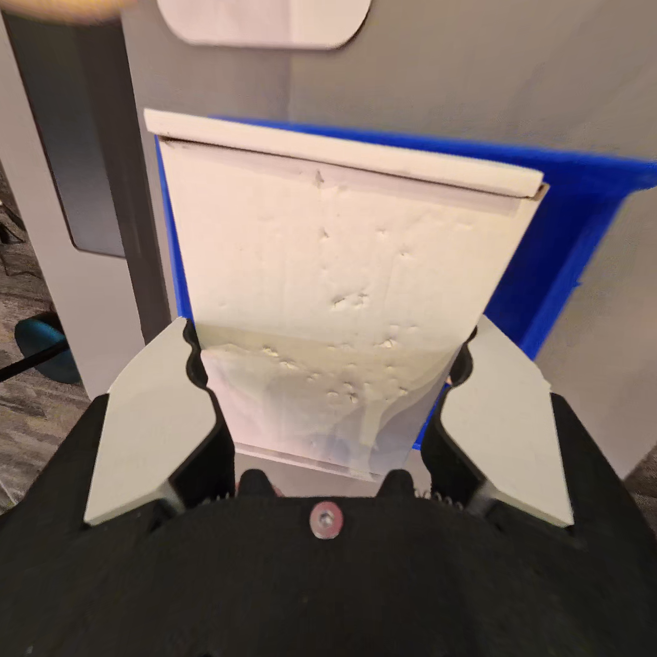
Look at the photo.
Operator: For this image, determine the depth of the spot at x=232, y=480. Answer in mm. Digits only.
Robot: 147
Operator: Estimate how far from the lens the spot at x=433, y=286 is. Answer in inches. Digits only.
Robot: 3.6
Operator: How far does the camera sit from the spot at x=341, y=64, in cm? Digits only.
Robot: 21.4
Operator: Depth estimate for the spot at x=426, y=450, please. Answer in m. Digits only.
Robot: 0.074
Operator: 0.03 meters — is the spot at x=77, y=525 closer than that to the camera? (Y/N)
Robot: N
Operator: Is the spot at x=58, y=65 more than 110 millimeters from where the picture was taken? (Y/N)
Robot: Y
